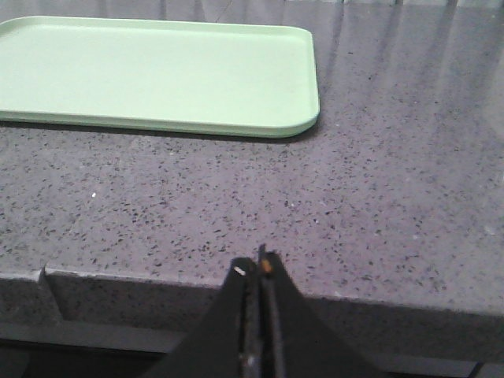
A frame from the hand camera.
> Advance the TCP 20 centimetres along its approach direction: would it remain short of the tray at 226,79?
(A) Yes
(B) No
A
> teleop check: sideways distance from claw to the tray at 226,79?
(A) right by 2.7 centimetres
(B) left by 2.7 centimetres
B
> In the picture from the camera on the wrist, what's the up/down difference between the tray at 226,79 and the gripper's direction line?
(A) down by 3.1 centimetres
(B) up by 3.1 centimetres
B
